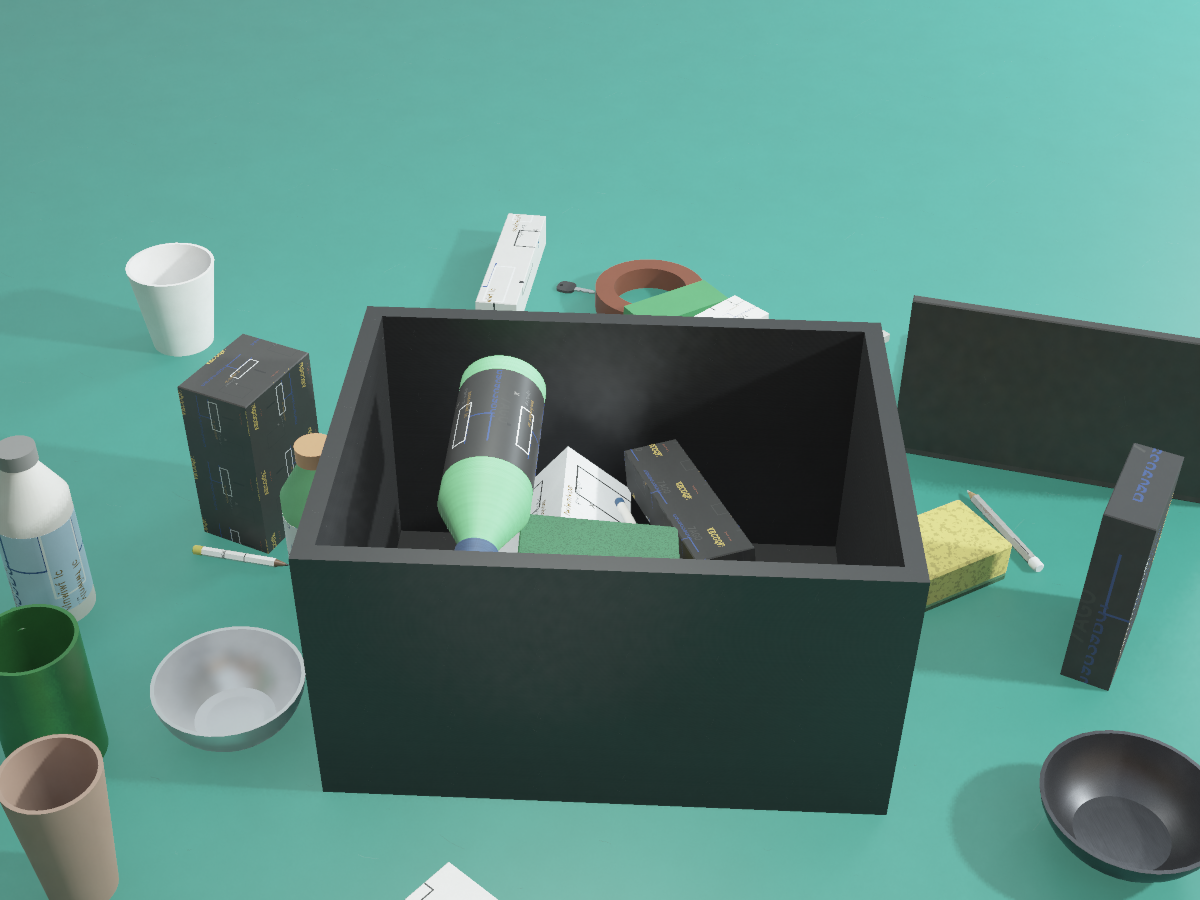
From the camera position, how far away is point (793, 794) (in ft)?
3.523

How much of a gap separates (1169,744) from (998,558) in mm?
201

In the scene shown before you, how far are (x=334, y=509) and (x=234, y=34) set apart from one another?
4.496ft

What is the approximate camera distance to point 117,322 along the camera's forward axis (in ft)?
5.200

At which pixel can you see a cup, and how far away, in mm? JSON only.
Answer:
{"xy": [178, 305], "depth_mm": 1492}

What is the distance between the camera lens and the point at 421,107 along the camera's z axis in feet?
6.586

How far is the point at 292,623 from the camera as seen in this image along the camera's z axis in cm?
123.1

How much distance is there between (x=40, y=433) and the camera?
56.33 inches

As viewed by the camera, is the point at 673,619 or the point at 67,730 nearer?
the point at 673,619

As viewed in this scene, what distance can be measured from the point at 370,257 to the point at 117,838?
2.631 feet

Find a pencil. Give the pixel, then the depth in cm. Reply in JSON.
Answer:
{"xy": [1006, 532], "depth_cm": 131.8}

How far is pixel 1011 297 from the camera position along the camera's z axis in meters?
1.643

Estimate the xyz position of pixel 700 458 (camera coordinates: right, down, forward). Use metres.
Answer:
(0.082, 0.007, 1.259)

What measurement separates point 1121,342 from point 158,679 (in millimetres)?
799

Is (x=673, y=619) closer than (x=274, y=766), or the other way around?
(x=673, y=619)

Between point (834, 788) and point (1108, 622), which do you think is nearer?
point (834, 788)

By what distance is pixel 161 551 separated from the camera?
1300mm

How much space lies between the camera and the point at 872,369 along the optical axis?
1137 millimetres

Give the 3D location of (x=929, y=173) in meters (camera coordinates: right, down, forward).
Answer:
(0.402, -0.337, 1.872)
